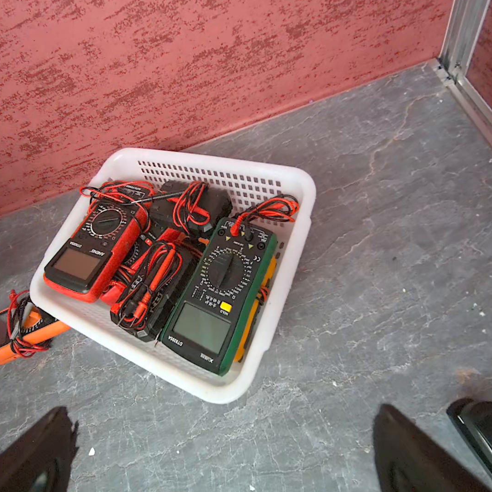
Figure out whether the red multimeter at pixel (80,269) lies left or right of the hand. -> Confirmed: left.
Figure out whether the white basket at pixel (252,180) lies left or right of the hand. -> Confirmed: right.
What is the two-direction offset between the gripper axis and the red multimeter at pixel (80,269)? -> Move the gripper 185mm left and 118mm down.
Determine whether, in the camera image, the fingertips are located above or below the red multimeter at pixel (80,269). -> In the camera image, the fingertips are below the red multimeter at pixel (80,269).
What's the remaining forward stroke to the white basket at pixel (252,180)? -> 346mm forward.
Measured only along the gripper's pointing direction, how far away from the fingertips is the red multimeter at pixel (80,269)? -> About 294mm, forward only.
